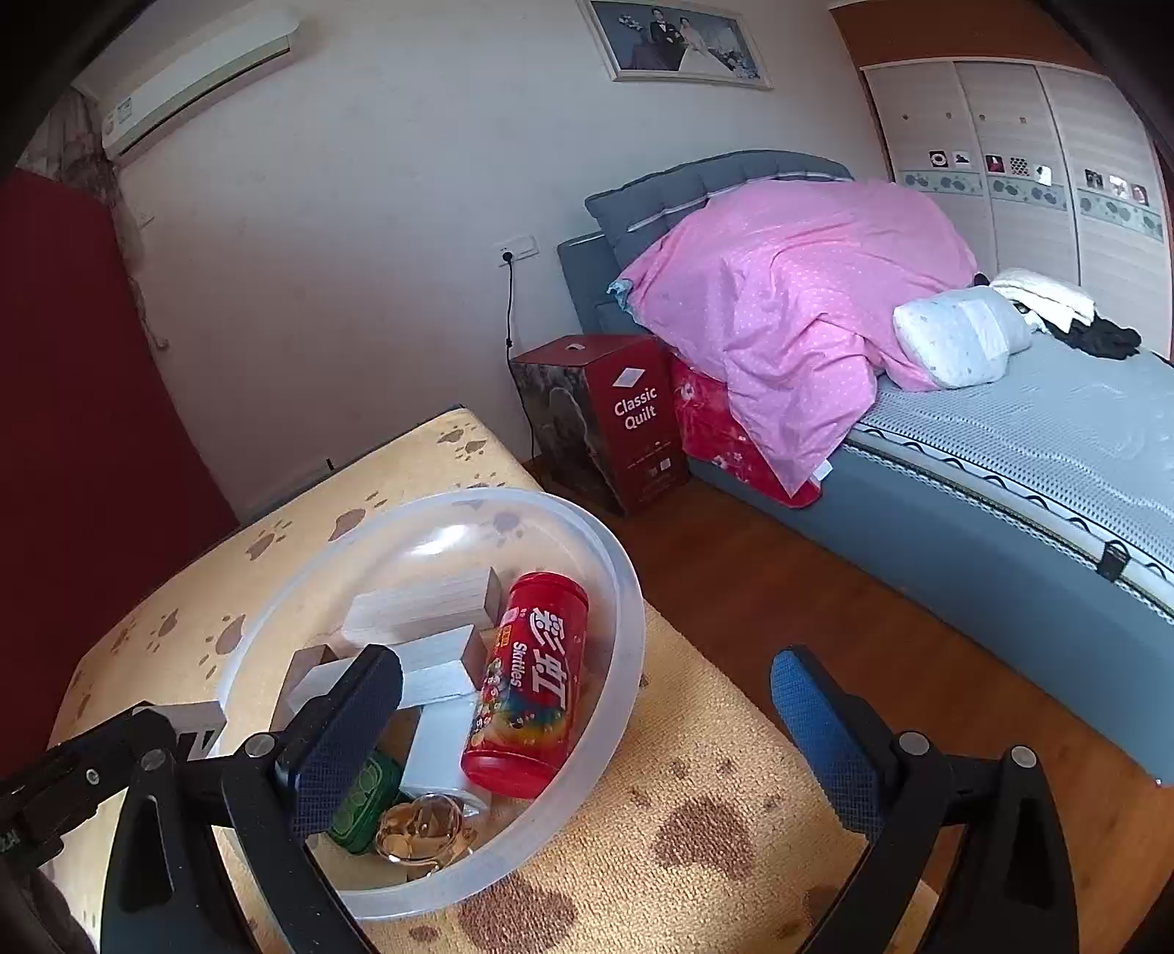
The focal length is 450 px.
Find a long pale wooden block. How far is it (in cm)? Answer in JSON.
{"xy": [401, 614], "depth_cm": 21.4}
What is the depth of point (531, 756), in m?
0.120
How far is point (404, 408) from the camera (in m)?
1.496
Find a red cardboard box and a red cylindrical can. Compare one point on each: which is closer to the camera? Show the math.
Red cardboard box: at (596, 395), depth ≈ 122.0 cm
Red cylindrical can: at (519, 737), depth ≈ 12.4 cm
Depths: 12.4 < 122.0
Closer to the camera: red cylindrical can
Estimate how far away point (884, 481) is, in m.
0.803
